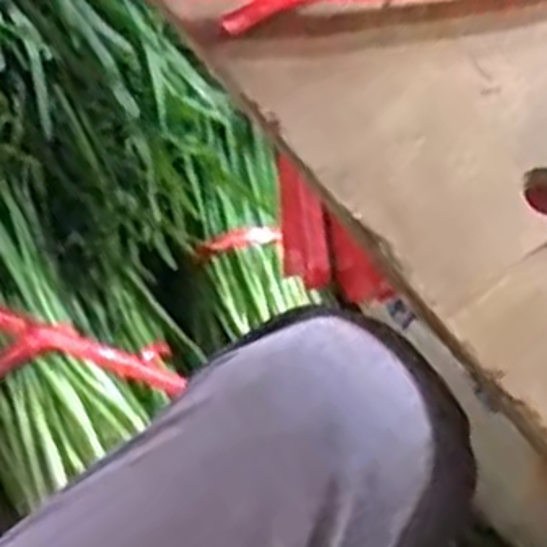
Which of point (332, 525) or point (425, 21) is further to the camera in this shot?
point (425, 21)

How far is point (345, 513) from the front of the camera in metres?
0.37

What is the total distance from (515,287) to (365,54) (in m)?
0.12

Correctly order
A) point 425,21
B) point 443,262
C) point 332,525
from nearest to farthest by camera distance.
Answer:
1. point 332,525
2. point 443,262
3. point 425,21

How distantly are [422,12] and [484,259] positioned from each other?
120 mm

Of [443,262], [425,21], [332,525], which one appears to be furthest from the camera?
[425,21]

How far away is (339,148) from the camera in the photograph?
43.4cm

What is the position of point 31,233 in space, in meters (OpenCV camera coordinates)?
(-0.158, -0.027, 0.746)

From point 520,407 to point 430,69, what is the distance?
14.9 centimetres

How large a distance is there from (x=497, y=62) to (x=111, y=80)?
0.32 metres

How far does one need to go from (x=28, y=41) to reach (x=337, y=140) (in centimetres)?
35.6

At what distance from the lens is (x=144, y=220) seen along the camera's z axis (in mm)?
767

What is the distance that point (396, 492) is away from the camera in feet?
1.25

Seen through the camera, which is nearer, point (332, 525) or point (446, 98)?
point (332, 525)

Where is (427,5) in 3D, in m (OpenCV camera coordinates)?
(0.065, -0.114, 0.462)

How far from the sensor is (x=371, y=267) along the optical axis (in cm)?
44.8

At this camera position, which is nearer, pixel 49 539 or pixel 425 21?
pixel 49 539

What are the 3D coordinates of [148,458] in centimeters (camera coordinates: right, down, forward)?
(-4.2, 6.2, 38.7)

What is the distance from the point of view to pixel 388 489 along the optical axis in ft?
1.24

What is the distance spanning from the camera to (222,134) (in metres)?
0.78

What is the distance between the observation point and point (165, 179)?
760mm

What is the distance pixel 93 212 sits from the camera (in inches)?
29.21

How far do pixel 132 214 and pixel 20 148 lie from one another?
3.36 inches
